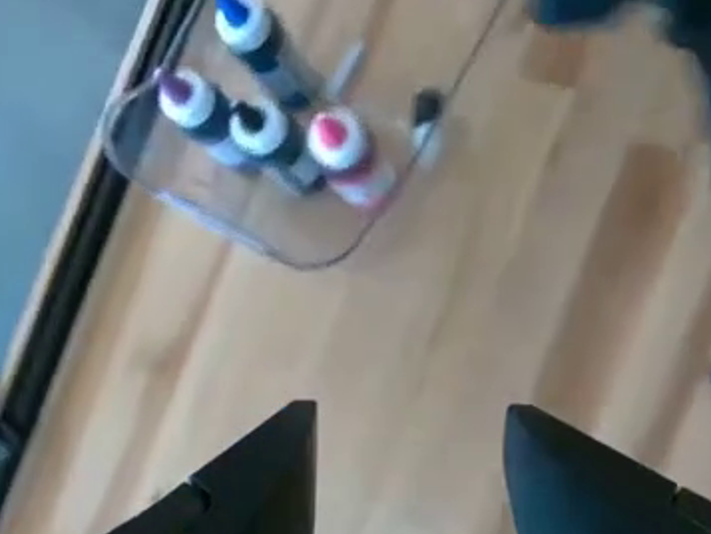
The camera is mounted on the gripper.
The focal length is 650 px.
Q1. The blue-tipped bottle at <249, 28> won't move. To reach it, does the white cap at <339, 132> go up or down in the image?
A1. up

Q2. Compared with 0.05 m, is the white cap at <339, 132> narrower? (Y/N)
A2. Y

